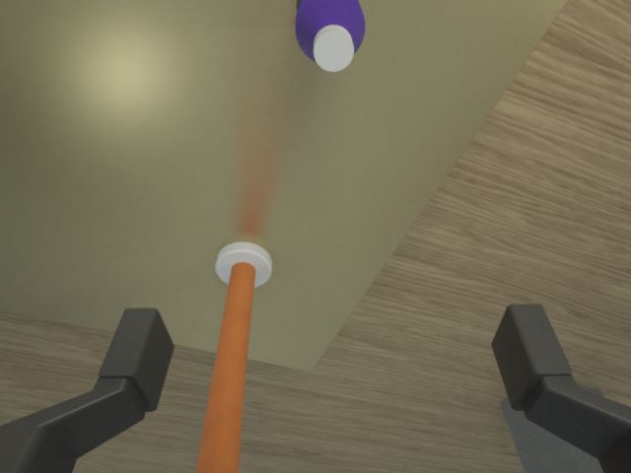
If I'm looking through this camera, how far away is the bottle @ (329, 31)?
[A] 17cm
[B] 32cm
[B] 32cm
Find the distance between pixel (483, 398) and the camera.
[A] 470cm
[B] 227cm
[B] 227cm
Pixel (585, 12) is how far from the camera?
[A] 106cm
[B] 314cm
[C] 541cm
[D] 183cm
[A] 106cm
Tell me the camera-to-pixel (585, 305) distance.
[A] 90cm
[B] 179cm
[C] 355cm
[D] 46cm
[B] 179cm
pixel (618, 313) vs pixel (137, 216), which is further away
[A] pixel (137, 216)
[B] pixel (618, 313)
[B] pixel (618, 313)
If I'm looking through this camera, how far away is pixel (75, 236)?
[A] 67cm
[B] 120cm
[A] 67cm
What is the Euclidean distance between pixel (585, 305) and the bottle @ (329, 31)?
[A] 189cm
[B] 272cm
[A] 189cm
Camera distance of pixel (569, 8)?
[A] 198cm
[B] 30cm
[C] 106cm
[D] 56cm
[C] 106cm
